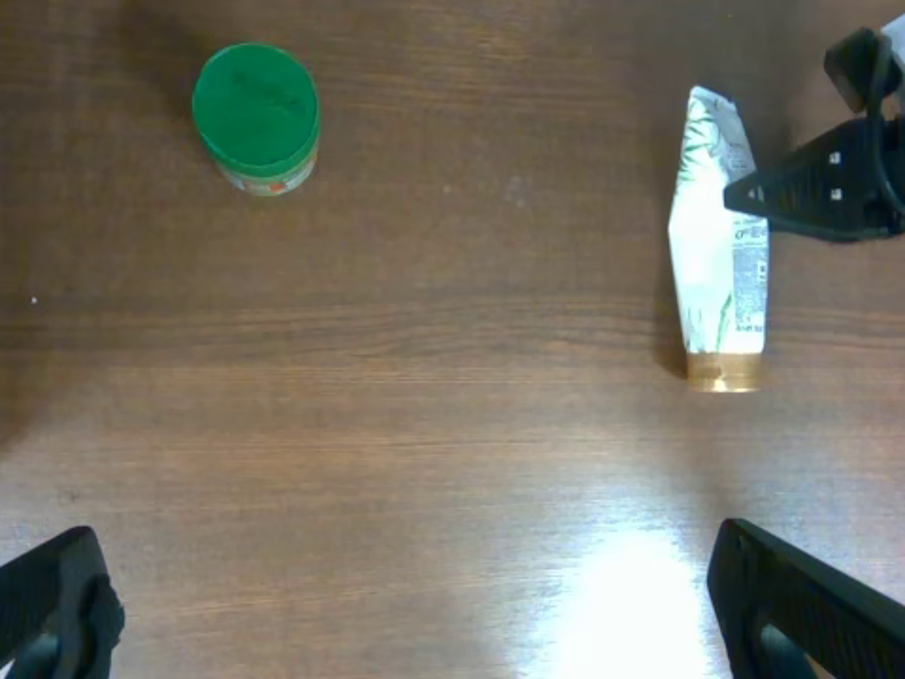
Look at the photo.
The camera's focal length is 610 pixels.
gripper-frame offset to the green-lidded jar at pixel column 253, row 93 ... Left 3.3in, then up 1.9in, then forward 10.9in
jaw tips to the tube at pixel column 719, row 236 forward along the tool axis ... 13.5in
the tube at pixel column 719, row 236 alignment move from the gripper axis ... Right 8.4in, then down 2.0in
